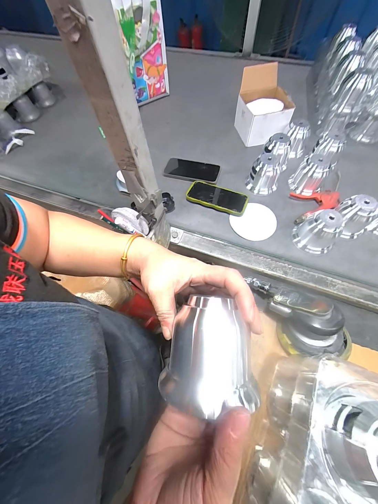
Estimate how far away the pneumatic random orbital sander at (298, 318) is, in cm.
35.4
